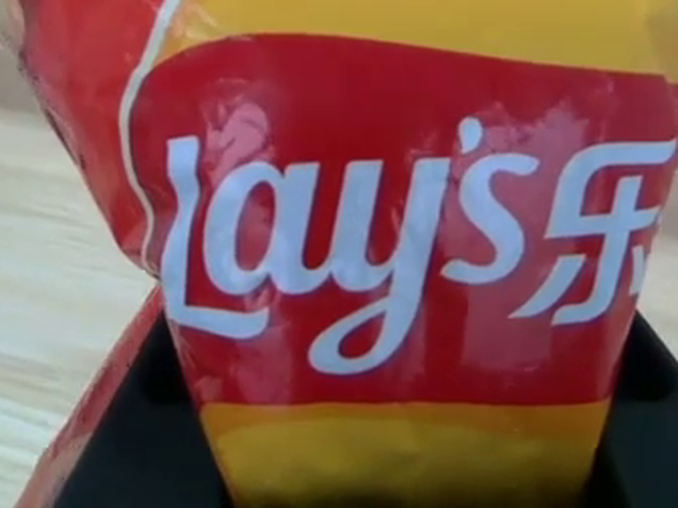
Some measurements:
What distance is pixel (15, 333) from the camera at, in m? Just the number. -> 0.296
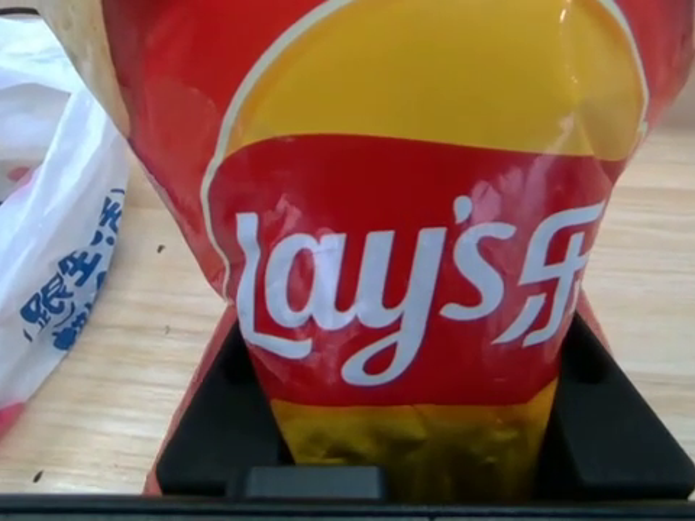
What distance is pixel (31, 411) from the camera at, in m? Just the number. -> 0.229
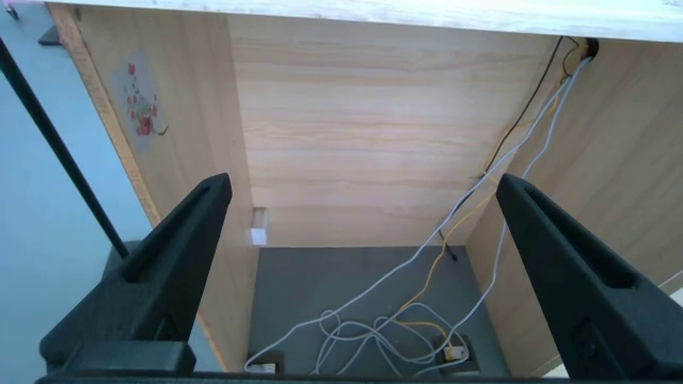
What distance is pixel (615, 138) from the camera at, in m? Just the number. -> 0.726
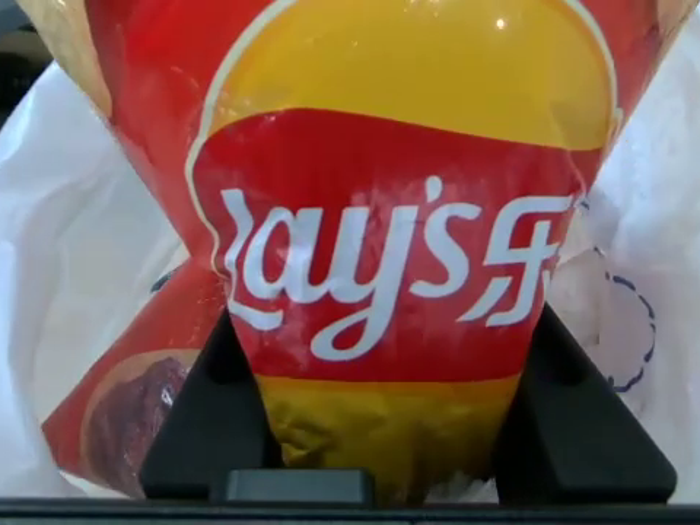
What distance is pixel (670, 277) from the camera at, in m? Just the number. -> 0.164
